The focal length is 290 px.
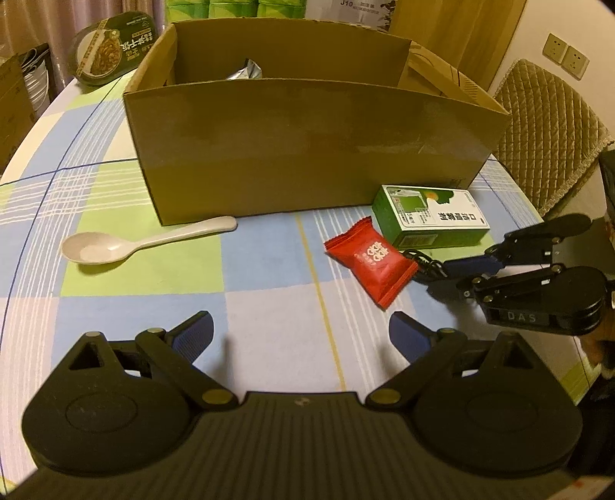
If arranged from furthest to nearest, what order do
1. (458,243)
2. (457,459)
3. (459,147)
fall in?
(458,243) > (459,147) > (457,459)

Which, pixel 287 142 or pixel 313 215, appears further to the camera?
pixel 313 215

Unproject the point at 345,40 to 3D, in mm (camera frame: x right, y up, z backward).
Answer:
(57, 271, -309)

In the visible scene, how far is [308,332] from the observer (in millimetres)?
194

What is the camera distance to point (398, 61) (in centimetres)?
34.4

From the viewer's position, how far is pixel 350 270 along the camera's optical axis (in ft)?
0.755

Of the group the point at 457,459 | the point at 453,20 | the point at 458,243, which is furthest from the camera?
the point at 453,20

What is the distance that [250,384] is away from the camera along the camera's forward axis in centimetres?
16.6

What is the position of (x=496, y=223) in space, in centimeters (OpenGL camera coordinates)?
(24.5, 2.7, -30.1)

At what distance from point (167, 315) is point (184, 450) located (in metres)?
0.162

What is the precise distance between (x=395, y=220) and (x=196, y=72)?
29.8 centimetres

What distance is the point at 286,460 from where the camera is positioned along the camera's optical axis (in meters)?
0.041

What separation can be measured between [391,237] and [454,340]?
167mm

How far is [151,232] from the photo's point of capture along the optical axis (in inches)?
8.81

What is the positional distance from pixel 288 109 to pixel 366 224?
0.370 ft

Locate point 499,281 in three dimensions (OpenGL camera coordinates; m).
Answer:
(0.134, -0.025, -0.161)

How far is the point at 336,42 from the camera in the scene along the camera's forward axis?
1.013 feet

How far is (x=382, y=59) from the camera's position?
34.0cm

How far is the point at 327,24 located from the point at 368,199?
239mm

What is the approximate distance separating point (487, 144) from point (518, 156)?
0.671 m

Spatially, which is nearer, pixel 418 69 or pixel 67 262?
pixel 67 262

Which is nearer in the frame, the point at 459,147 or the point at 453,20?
the point at 459,147

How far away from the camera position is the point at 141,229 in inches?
8.81
